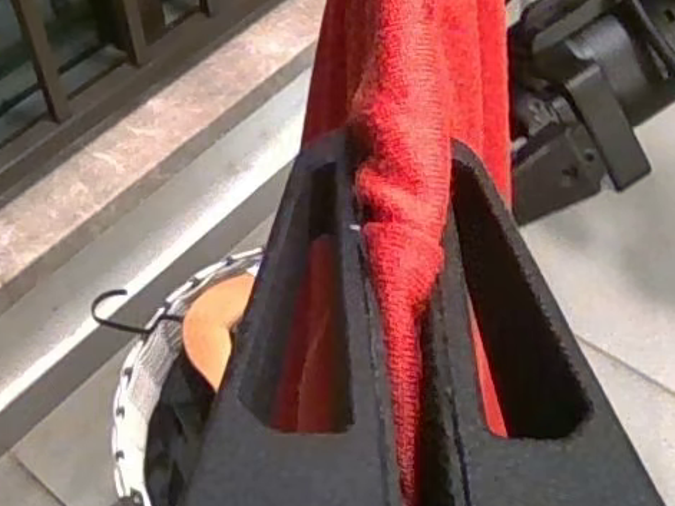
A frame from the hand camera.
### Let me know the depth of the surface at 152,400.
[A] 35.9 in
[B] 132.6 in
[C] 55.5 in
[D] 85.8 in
A

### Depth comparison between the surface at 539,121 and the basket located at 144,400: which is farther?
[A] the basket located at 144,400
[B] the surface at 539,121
A

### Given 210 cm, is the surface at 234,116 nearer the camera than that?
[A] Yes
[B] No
A

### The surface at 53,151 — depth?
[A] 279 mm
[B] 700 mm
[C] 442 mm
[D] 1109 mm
D

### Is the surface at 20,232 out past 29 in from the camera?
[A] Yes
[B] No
A

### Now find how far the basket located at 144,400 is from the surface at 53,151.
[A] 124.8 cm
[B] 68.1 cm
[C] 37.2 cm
C

